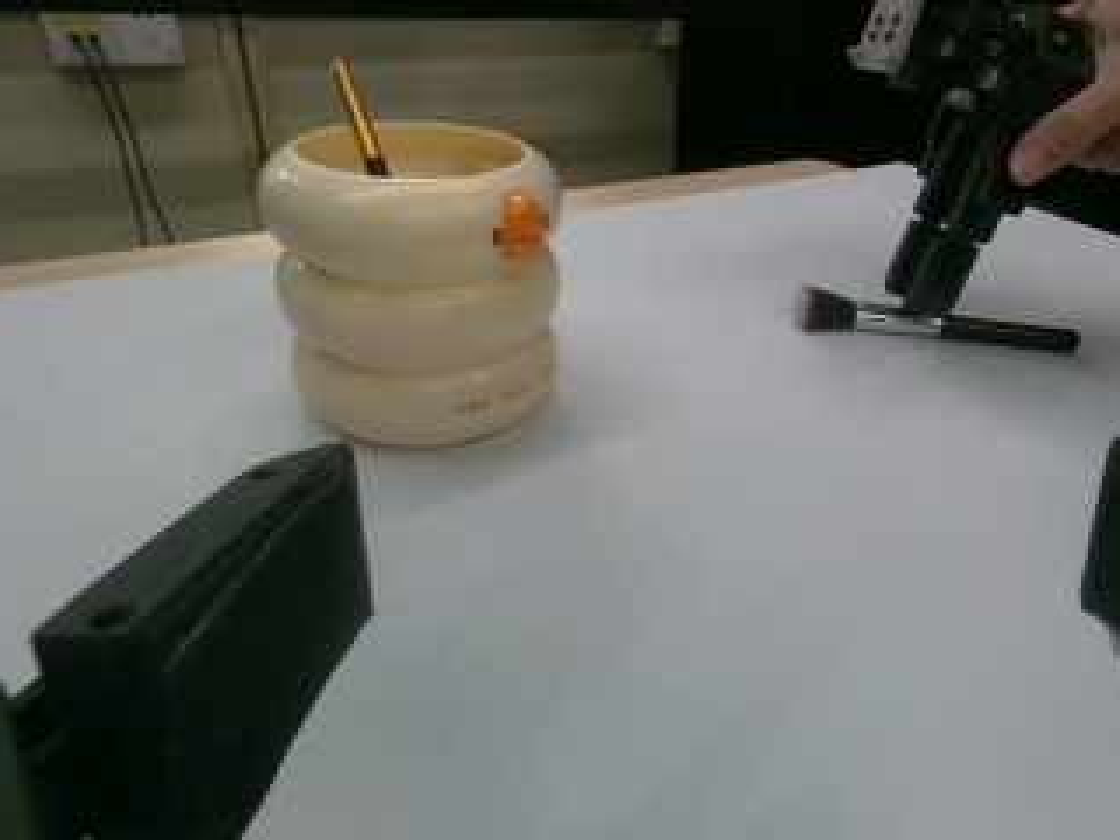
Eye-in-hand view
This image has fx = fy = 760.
<question>Which of the gold-handled brush at pixel (358, 117) or the makeup brush at pixel (936, 323) would a right-to-left scan of the image pass over second?</question>
<answer>the gold-handled brush</answer>
<question>To slide the gold-handled brush at pixel (358, 117) toward the centre of the photo, which side of it should I push, left or right?</question>
<answer>left</answer>
<question>Which side of the makeup brush at pixel (936, 323) would you tap to send it away from the middle of the picture, left or right?</question>
<answer>left</answer>
